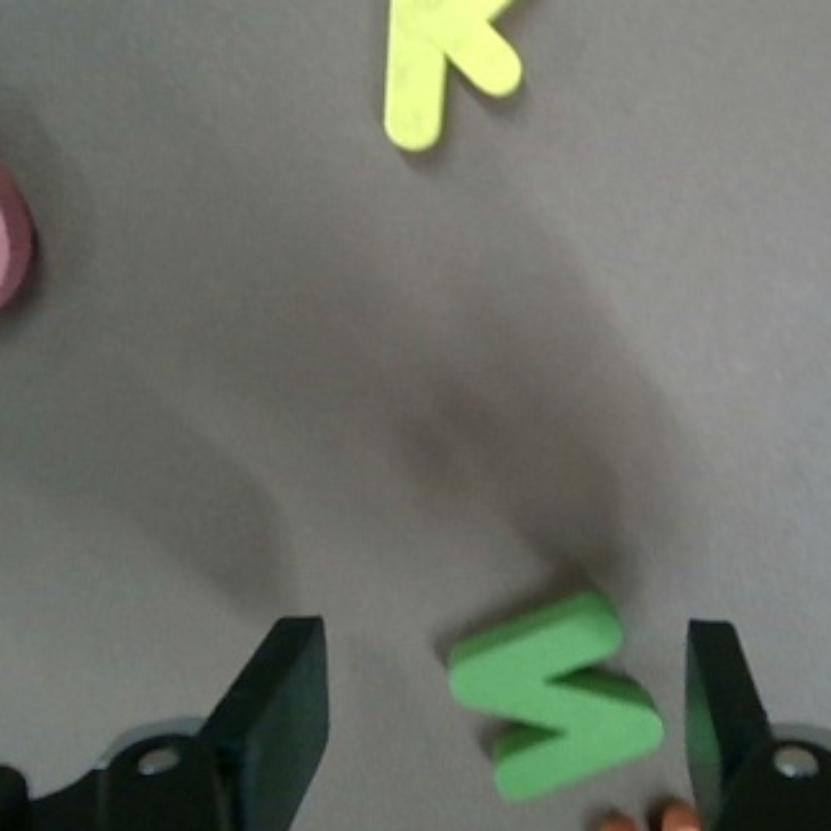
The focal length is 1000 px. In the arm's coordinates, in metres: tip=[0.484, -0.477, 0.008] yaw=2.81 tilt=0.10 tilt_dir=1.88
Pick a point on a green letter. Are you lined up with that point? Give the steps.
Green letter: pixel (557, 696)
Spot straight below the gripper: (502, 686)
Error right in the image ~ 0.010 m
Error up in the image ~ -0.003 m
Image right, in the arm's axes = (cos(yaw), sin(yaw)) = (cos(2.81), sin(2.81)) = (-0.946, 0.326)
Image up, in the arm's axes = (-sin(yaw), cos(yaw)) = (-0.326, -0.946)
Move = error right * image right + error up * image up = 0.010 * (-0.946, 0.326) + (-0.003) * (-0.326, -0.946) = (-0.008, 0.006) m
Goal = tip + move = (0.484, -0.477) + (-0.008, 0.006) = (0.476, -0.471) m
Length of the move = sqrt((-0.008)**2 + 0.006**2) = 0.010 m
Lined up (within 0.02 m)? 0.010 < 0.02, so yes
